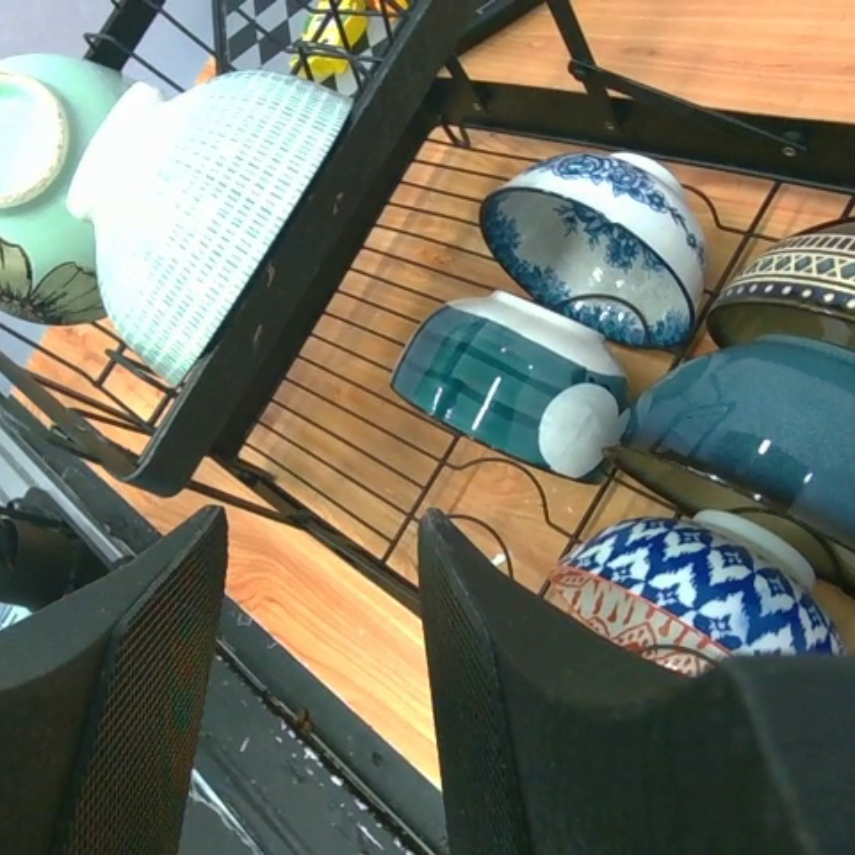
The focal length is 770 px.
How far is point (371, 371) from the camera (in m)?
0.52
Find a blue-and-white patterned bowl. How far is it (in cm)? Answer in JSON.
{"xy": [592, 191], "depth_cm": 32.9}
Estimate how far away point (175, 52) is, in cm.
81.5
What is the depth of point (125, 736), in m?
0.08
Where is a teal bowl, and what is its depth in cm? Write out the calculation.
Pixel: (20, 116)
Edges: (4, 310), (30, 55)
Size in pixels = √((30 − 4)² + (310 − 55)²) = 256 px
Actual size ≈ 10.2 cm
Distance from the camera = focal length × actual size ÷ size in pixels = 770 × 10.2 ÷ 256 = 30.7 cm
